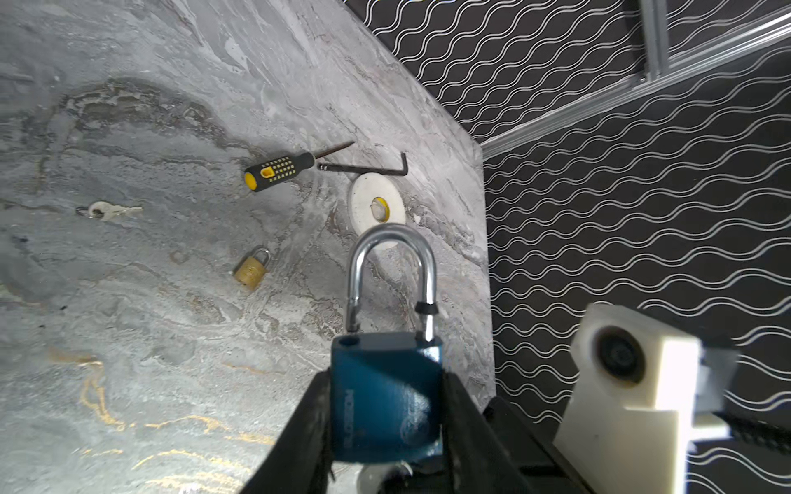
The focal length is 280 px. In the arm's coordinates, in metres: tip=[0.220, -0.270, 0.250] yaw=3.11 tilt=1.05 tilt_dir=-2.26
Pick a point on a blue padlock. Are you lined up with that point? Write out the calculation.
Blue padlock: pixel (387, 406)
Spot straight below the gripper: (386, 391)
Error right in the picture ≈ -0.009 m
Error up in the picture ≈ 0.000 m
Picture right, in the arm's axes = (cos(yaw), sin(yaw)) = (cos(3.11), sin(3.11)) = (-1.000, 0.032)
Picture up, in the arm's axes = (-sin(yaw), cos(yaw)) = (-0.032, -1.000)
Move = error right * picture right + error up * picture up = -0.009 * (-1.000, 0.032) + 0.000 * (-0.032, -1.000) = (0.009, 0.000) m
New position = tip + move = (0.220, -0.270) + (0.009, 0.000) = (0.229, -0.270) m
Length of the move = sqrt(0.009^2 + 0.000^2) = 0.009 m
Lined up (within 0.02 m)? 0.009 < 0.02, so yes
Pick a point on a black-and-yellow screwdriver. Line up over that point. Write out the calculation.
Black-and-yellow screwdriver: pixel (278, 171)
Spot straight below the gripper: (386, 391)
Error right in the picture ≈ 0.048 m (as if seen from straight overhead; perspective puts the point's pixel left of the landing spot)
Error up in the picture ≈ 0.175 m
Picture right, in the arm's axes = (cos(yaw), sin(yaw)) = (cos(3.11), sin(3.11)) = (-1.000, 0.032)
Picture up, in the arm's axes = (-sin(yaw), cos(yaw)) = (-0.032, -1.000)
Move = error right * picture right + error up * picture up = 0.048 * (-1.000, 0.032) + 0.175 * (-0.032, -1.000) = (-0.054, -0.173) m
New position = tip + move = (0.220, -0.270) + (-0.054, -0.173) = (0.166, -0.443) m
Length of the move = sqrt((-0.054)^2 + (-0.173)^2) = 0.181 m
Lined up already (within 0.02 m)? 0.181 >= 0.02, so no
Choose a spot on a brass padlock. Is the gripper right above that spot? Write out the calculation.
Brass padlock: pixel (251, 272)
Spot straight below the gripper: (386, 391)
Error right in the picture ≈ 0.040 m (as if seen from straight overhead; perspective puts the point's pixel left of the landing spot)
Error up in the picture ≈ 0.069 m
Picture right, in the arm's axes = (cos(yaw), sin(yaw)) = (cos(3.11), sin(3.11)) = (-1.000, 0.032)
Picture up, in the arm's axes = (-sin(yaw), cos(yaw)) = (-0.032, -1.000)
Move = error right * picture right + error up * picture up = 0.040 * (-1.000, 0.032) + 0.069 * (-0.032, -1.000) = (-0.042, -0.068) m
New position = tip + move = (0.220, -0.270) + (-0.042, -0.068) = (0.178, -0.338) m
Length of the move = sqrt((-0.042)^2 + (-0.068)^2) = 0.080 m
Lined up (within 0.02 m)? 0.080 >= 0.02, so no
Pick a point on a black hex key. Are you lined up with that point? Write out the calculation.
Black hex key: pixel (363, 170)
Spot straight below the gripper: (386, 391)
Error right in the picture ≈ 0.192 m (as if seen from straight overhead; perspective puts the point's pixel left of the landing spot)
Error up in the picture ≈ 0.239 m
Picture right, in the arm's axes = (cos(yaw), sin(yaw)) = (cos(3.11), sin(3.11)) = (-1.000, 0.032)
Picture up, in the arm's axes = (-sin(yaw), cos(yaw)) = (-0.032, -1.000)
Move = error right * picture right + error up * picture up = 0.192 * (-1.000, 0.032) + 0.239 * (-0.032, -1.000) = (-0.200, -0.233) m
New position = tip + move = (0.220, -0.270) + (-0.200, -0.233) = (0.020, -0.503) m
Length of the move = sqrt((-0.200)^2 + (-0.233)^2) = 0.307 m
Lined up (within 0.02 m)? 0.307 >= 0.02, so no
